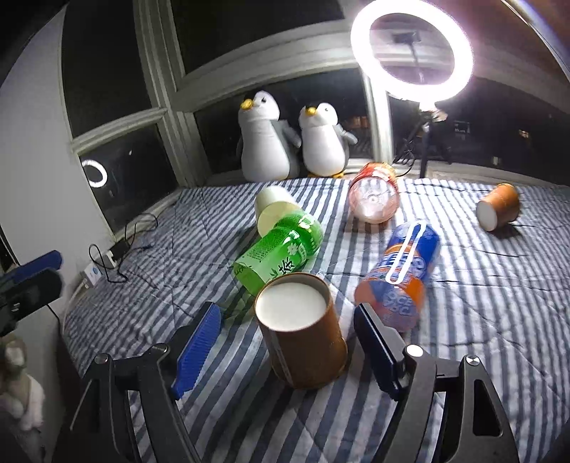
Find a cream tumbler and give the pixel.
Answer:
(274, 207)

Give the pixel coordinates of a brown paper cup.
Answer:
(303, 335)

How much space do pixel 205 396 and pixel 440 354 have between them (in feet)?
0.763

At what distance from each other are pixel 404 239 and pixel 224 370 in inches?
9.13

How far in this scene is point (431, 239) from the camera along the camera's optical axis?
0.204 meters

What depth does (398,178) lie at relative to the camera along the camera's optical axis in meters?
0.471

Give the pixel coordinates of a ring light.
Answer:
(413, 53)

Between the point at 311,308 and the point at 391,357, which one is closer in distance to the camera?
the point at 391,357

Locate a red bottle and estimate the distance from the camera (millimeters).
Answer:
(374, 199), 330 millimeters

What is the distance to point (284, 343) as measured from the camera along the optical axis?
13.5 centimetres

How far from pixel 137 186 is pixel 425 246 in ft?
2.876

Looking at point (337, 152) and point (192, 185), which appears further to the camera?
point (192, 185)

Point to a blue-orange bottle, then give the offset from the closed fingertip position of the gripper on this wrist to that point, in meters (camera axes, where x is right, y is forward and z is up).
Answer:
(403, 274), offset (0.101, 0.044, 0.012)

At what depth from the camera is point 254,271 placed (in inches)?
9.09

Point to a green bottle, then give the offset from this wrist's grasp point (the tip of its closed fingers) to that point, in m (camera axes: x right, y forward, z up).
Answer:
[281,249], offset (-0.006, 0.128, 0.033)

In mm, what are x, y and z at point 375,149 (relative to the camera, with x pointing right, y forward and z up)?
(262, 563, 287)

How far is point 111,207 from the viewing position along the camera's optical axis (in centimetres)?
56.9

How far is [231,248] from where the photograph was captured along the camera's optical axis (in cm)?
38.4

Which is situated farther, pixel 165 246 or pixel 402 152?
pixel 402 152

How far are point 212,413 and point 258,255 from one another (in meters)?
0.178

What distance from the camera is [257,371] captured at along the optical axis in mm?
189

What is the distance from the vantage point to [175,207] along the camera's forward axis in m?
0.665

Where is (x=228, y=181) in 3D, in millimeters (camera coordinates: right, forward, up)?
(-221, 802, 254)
